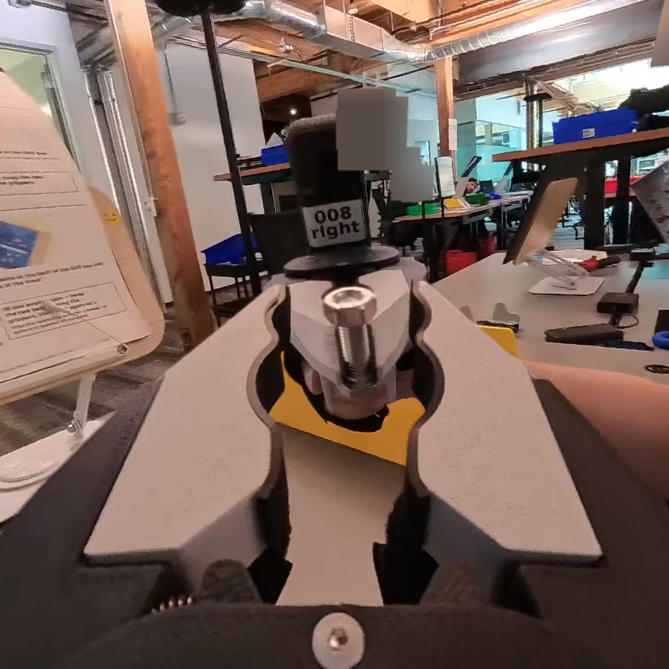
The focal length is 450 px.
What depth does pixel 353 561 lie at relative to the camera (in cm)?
37.3

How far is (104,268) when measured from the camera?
57.6cm

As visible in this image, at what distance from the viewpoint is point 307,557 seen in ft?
1.26

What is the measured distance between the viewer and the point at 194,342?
3369 millimetres

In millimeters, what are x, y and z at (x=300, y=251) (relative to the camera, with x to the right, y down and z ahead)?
(-93, -235, 1295)

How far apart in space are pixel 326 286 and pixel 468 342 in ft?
0.47

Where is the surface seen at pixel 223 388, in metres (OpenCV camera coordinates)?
(-0.022, 0.011, 0.093)

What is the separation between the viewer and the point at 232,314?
2833mm

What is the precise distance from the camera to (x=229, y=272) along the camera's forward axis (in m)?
2.69

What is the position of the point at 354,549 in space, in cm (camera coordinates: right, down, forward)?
(1.8, 18.2, 38.5)

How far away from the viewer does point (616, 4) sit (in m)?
4.75

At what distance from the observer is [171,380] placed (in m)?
0.10

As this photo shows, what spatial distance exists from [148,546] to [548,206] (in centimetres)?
134.1

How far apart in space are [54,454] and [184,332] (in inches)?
115.18

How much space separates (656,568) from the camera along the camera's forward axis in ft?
0.20
